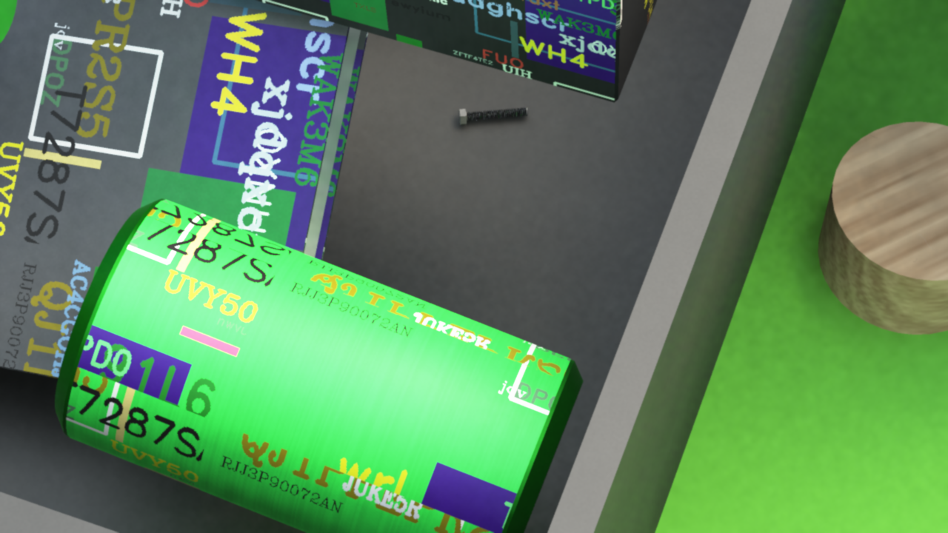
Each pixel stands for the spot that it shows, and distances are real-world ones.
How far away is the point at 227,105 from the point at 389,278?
3.58 inches

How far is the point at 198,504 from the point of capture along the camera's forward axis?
0.732 metres

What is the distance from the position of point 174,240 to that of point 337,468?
71 millimetres

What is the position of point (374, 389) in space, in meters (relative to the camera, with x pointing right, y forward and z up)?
(-0.024, 0.629, -0.030)

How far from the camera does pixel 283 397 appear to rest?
0.629 metres

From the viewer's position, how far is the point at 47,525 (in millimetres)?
545

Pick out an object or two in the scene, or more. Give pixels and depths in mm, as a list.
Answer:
- can [306, 386]: 629 mm

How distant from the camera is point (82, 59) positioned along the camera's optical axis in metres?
0.719

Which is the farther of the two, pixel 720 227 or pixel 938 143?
pixel 938 143

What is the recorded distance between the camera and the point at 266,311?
0.634 m

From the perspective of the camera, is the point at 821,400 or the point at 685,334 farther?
the point at 821,400

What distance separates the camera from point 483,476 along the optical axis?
0.626 m

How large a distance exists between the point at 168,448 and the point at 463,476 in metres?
0.075

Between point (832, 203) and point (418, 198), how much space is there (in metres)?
0.126

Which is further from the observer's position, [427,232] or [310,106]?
[427,232]

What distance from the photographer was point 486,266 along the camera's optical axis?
775 millimetres

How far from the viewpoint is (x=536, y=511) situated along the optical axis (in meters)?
0.733

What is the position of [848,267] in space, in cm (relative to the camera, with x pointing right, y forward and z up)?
(11.0, 75.8, 0.0)
